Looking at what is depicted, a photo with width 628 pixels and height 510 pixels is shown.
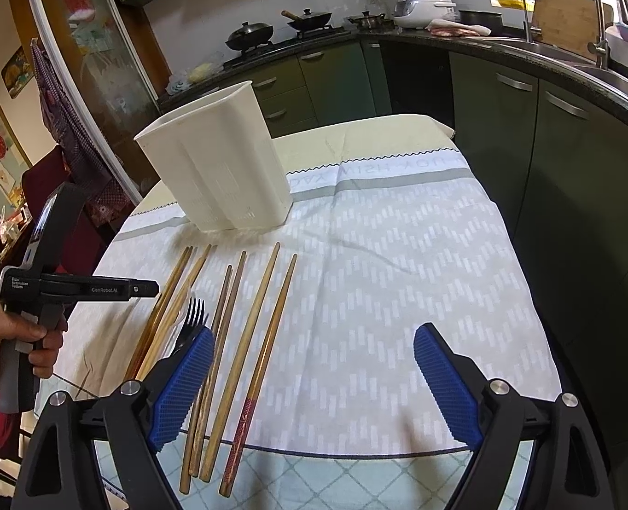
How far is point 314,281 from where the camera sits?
0.834 ft

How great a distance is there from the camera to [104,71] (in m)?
0.856

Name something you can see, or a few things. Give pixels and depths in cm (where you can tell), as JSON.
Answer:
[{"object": "white slotted utensil holder", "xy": [217, 172], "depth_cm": 27.2}, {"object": "black fork", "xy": [191, 319]}, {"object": "table", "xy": [404, 274], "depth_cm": 23.2}]

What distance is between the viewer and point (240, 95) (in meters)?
0.220

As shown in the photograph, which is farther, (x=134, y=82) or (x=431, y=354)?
(x=134, y=82)

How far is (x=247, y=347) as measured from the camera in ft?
0.735

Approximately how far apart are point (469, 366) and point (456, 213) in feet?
0.714

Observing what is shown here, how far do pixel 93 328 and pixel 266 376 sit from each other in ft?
0.949

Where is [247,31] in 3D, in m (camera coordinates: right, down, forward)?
(-0.401, -1.379, 1.310)

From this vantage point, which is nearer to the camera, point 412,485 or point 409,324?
point 412,485

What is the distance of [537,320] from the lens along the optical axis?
0.543 feet

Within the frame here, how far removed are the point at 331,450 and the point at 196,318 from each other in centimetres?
17.6

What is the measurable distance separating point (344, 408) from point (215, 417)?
0.339ft

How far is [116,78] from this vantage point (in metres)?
0.971

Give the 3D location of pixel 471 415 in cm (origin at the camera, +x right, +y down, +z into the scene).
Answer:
(4.6, 4.6, 6.4)

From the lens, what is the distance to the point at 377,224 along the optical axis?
0.915 ft

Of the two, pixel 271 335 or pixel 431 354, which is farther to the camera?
pixel 271 335

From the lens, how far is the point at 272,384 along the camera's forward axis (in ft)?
0.653
